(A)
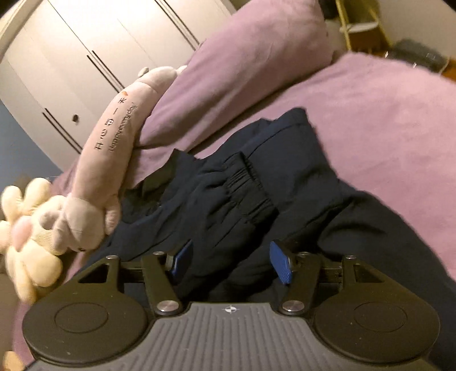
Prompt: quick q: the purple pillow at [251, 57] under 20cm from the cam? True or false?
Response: false

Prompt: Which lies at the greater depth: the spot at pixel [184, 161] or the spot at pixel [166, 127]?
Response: the spot at pixel [166, 127]

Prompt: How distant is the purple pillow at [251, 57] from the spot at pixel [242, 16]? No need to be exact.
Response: 14cm

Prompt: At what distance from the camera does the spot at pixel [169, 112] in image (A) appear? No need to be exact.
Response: 47cm

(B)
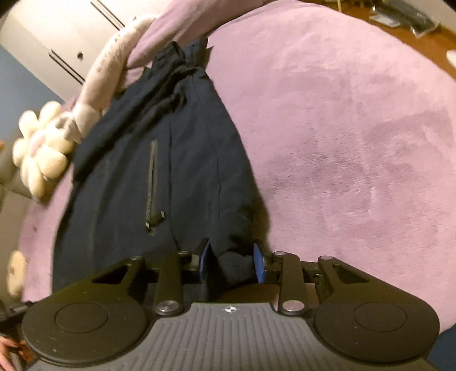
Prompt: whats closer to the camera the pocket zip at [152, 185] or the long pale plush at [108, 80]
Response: the pocket zip

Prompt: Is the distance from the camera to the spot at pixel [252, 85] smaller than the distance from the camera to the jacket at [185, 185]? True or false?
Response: false

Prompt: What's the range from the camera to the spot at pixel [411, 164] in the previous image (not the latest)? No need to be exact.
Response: 17cm

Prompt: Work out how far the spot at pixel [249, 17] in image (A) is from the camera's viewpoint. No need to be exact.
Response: 37cm

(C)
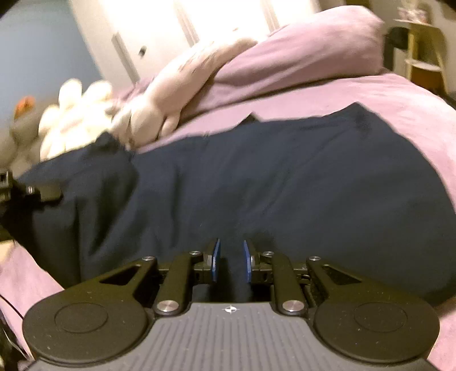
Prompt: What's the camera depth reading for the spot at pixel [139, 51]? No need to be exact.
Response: 180cm

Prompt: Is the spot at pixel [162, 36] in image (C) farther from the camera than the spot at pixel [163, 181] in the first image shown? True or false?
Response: true

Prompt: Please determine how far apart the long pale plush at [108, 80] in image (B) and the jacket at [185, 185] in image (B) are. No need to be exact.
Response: 76cm

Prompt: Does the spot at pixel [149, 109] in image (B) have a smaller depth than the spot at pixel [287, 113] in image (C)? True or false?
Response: true

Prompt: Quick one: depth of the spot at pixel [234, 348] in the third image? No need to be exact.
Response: 4cm

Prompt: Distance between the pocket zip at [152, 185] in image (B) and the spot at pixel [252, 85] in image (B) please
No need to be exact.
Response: 18cm

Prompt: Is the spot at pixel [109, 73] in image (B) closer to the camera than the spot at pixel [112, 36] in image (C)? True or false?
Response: true

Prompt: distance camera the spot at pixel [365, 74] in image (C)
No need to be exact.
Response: 48cm

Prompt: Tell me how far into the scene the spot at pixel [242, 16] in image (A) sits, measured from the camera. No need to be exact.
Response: 39cm

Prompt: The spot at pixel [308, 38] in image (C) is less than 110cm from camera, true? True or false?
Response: true

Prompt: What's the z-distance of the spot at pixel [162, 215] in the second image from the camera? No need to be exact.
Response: 19cm

